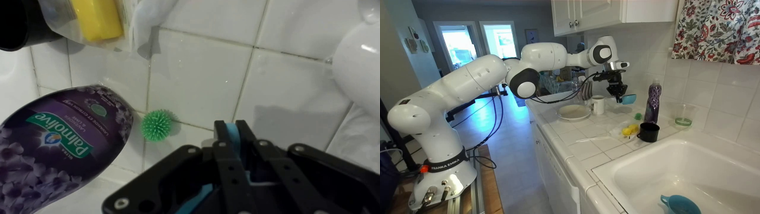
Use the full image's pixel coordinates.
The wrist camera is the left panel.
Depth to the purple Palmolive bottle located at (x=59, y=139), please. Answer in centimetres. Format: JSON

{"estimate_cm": 20}

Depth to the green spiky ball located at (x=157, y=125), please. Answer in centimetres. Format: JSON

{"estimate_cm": 26}

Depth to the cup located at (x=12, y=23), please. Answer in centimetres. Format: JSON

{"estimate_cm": 24}

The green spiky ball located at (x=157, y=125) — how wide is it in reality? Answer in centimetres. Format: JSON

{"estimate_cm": 4}

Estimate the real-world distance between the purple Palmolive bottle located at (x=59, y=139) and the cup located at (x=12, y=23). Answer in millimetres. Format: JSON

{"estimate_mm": 146}

